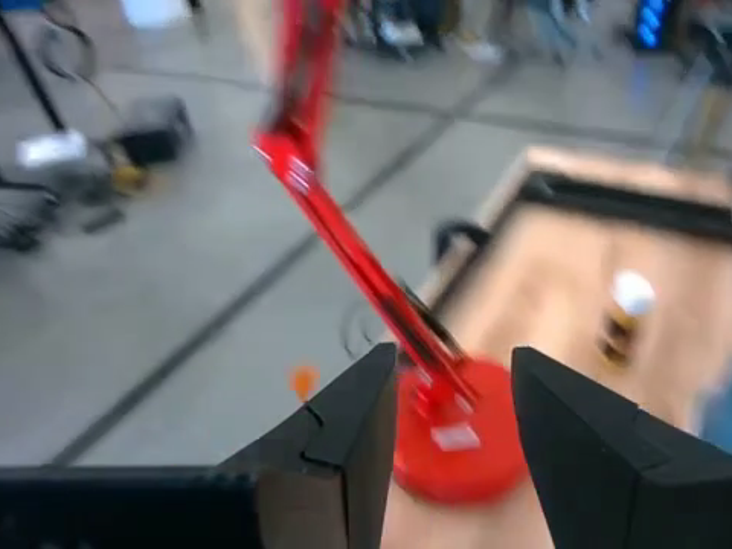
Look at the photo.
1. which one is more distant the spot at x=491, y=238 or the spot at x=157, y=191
The spot at x=157, y=191
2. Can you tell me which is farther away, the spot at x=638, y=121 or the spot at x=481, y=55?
The spot at x=481, y=55
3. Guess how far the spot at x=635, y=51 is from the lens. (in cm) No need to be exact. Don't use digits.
Three hundred sixty-five centimetres
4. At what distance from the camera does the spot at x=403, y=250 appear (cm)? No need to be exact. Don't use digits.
Two hundred six centimetres
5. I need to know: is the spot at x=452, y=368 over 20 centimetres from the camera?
Yes
